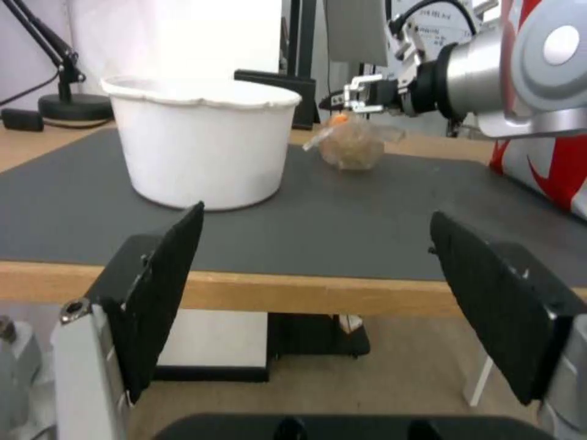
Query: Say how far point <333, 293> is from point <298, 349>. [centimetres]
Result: Estimated: 108.6 centimetres.
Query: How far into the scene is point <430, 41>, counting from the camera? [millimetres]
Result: Depth: 2802 millimetres.
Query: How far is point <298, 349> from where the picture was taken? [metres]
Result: I'd estimate 1.266 metres.
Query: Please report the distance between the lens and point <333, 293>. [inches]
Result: I'd say 9.7 inches.
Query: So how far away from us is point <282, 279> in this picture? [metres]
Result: Its depth is about 0.245 metres.
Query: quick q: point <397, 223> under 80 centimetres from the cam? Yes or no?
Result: yes
